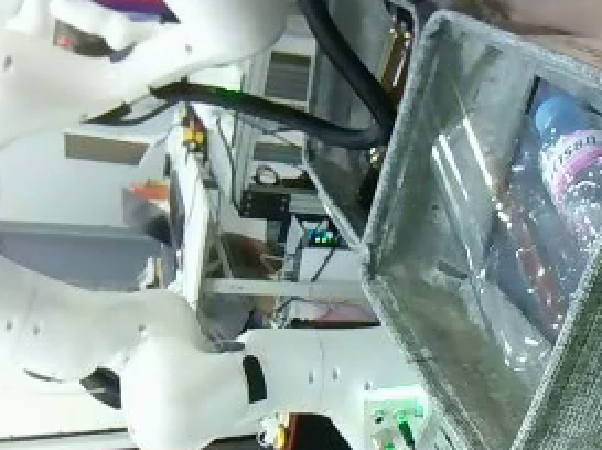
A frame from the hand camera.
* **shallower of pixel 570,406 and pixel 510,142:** Pixel 570,406.
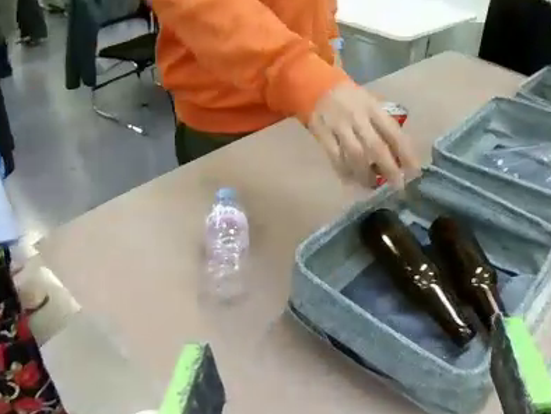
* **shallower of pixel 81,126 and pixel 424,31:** Pixel 424,31.
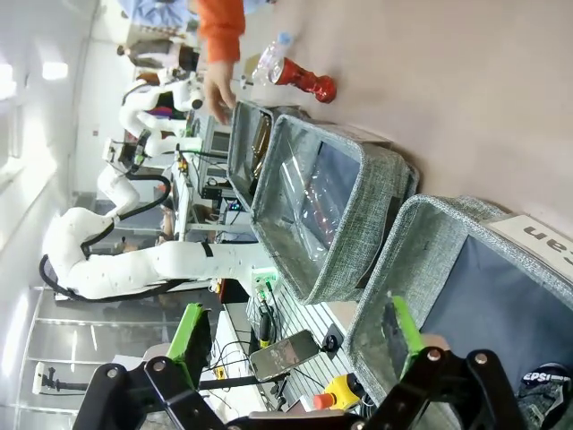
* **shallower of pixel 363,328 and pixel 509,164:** Pixel 509,164.
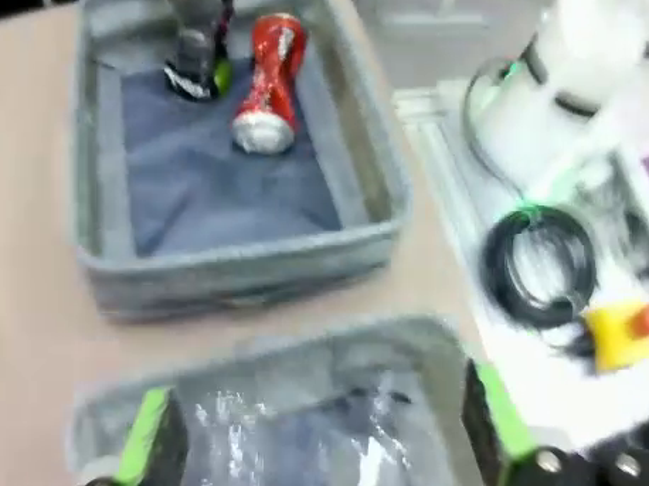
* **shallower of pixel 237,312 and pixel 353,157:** Pixel 237,312.
